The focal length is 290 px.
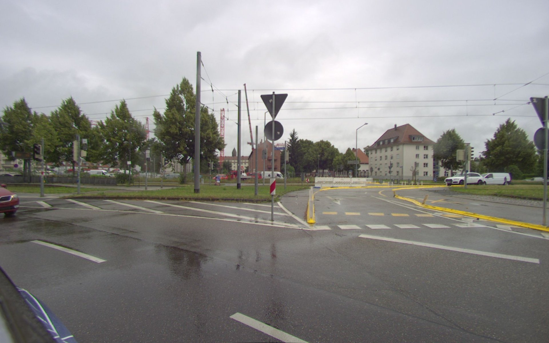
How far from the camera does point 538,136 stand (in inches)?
284

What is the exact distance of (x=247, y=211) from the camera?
10175mm

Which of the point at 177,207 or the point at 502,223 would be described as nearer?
the point at 502,223

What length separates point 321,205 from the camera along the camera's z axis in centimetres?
1147

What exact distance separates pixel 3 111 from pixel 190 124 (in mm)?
32849

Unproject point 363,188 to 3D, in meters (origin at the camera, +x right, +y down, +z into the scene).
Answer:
(10.11, 1.88, 30.78)

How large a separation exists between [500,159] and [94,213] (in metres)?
64.6

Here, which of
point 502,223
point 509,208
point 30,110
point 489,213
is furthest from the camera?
point 30,110

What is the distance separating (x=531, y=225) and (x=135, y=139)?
150ft

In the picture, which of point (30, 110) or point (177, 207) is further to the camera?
point (30, 110)

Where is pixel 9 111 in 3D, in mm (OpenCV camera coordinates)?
(-42540, -9274, 46499)

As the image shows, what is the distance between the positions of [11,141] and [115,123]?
20.3m

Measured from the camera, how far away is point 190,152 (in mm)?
42099

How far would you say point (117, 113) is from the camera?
43.1 m

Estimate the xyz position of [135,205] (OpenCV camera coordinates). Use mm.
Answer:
(-5738, 1467, 12164)

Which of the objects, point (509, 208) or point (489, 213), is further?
point (509, 208)

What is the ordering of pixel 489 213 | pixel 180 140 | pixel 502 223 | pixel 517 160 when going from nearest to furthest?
pixel 502 223 < pixel 489 213 < pixel 180 140 < pixel 517 160

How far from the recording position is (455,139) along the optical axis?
2464 inches

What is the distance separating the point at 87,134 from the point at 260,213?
150 ft

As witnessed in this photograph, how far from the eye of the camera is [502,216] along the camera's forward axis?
25.8 ft

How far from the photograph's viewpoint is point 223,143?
44535mm

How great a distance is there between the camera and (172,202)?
13.4m

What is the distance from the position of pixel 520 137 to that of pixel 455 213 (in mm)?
57254
